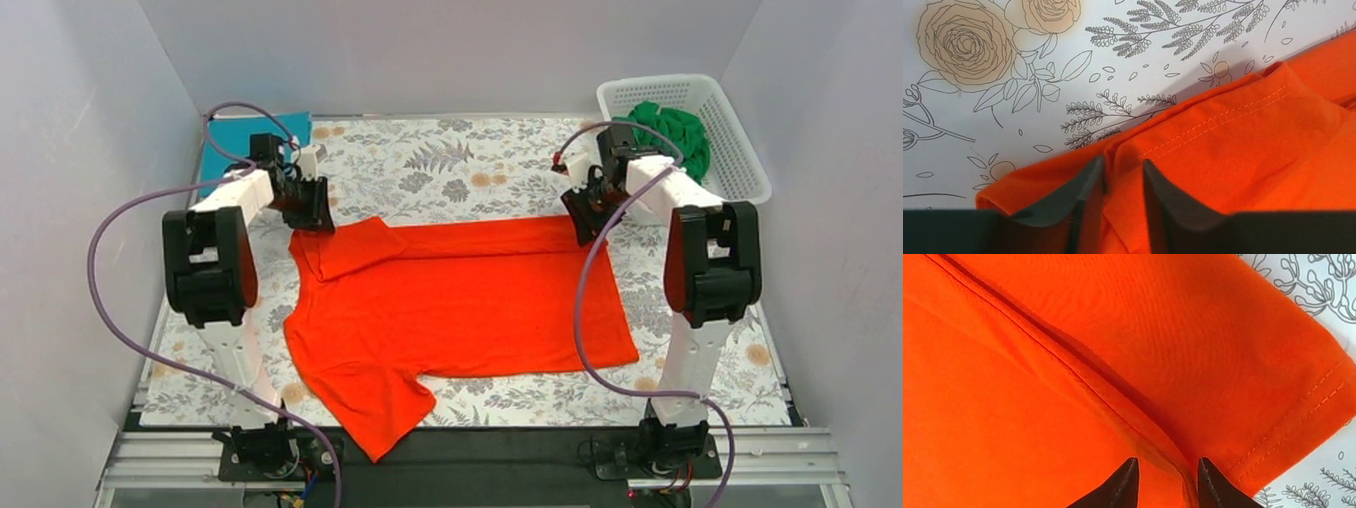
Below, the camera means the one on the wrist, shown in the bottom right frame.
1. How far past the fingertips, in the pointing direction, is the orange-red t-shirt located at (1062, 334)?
about 4.4cm
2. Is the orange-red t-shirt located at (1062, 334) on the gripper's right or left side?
left
